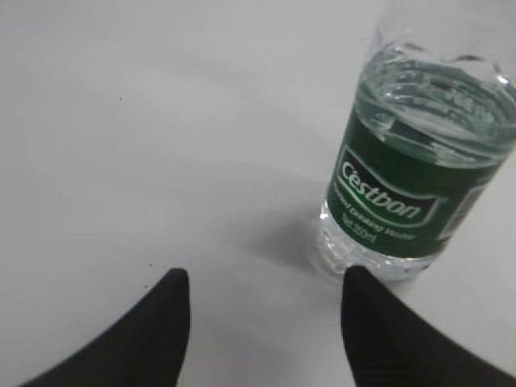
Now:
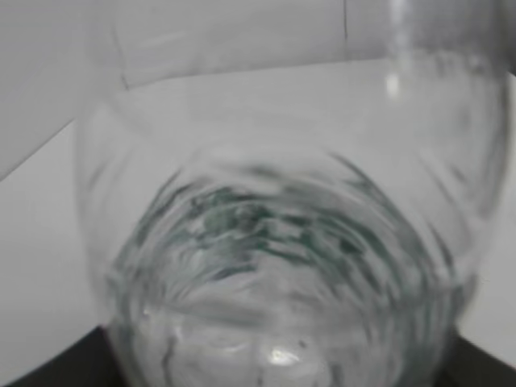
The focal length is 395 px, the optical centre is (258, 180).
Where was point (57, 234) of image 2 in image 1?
out of view
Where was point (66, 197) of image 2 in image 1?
out of view
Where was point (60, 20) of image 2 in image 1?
out of view
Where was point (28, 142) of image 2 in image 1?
out of view
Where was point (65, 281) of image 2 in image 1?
out of view
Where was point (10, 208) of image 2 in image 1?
out of view
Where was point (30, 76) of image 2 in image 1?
out of view
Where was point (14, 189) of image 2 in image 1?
out of view
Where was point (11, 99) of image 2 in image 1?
out of view
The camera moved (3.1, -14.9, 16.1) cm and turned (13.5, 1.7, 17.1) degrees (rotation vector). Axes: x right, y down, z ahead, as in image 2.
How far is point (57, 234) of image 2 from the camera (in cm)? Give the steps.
Same point in image 1: out of view, so can't triangulate
Depth ~ 34.2 cm
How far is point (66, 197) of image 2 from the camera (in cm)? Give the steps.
Same point in image 1: out of view, so can't triangulate
Depth ~ 39.1 cm
